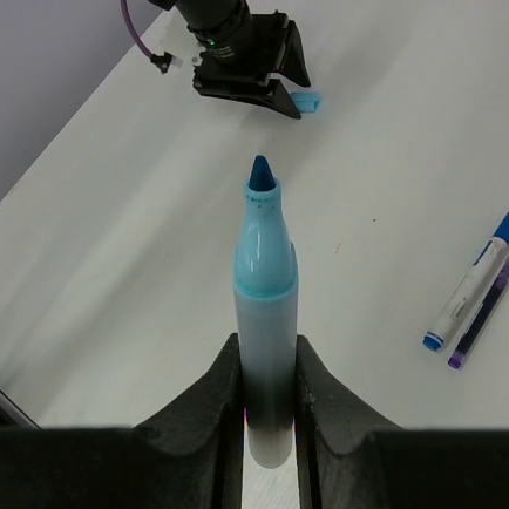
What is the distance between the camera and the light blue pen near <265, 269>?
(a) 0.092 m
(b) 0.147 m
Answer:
(a) 0.092 m
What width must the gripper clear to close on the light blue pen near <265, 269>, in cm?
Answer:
1.3 cm
